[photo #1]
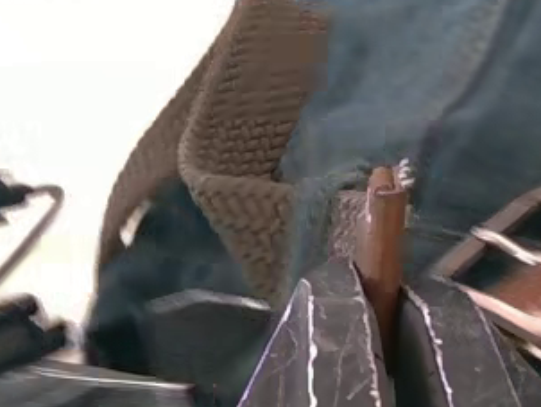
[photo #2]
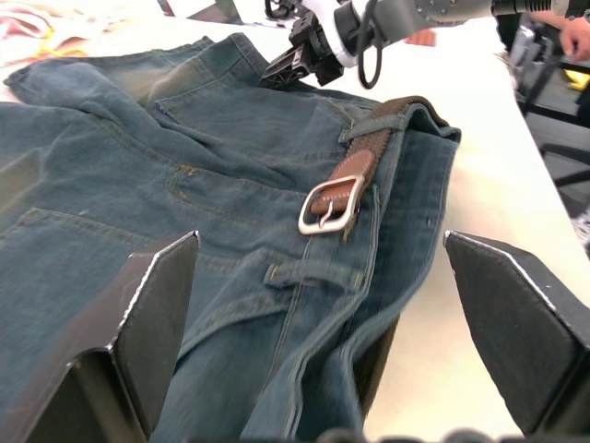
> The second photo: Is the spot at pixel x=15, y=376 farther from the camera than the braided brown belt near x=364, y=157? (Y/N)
N
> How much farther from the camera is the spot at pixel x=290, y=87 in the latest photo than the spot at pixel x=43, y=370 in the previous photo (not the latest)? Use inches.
9.2
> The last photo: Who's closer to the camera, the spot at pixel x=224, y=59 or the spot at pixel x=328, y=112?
spot at pixel x=328, y=112
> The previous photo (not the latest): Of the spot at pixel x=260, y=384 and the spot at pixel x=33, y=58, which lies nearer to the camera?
spot at pixel x=260, y=384
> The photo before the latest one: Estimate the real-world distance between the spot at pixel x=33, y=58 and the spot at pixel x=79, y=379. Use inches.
14.8
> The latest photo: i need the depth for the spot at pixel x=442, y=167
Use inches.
9.8
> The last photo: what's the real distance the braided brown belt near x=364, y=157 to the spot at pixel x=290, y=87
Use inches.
7.8
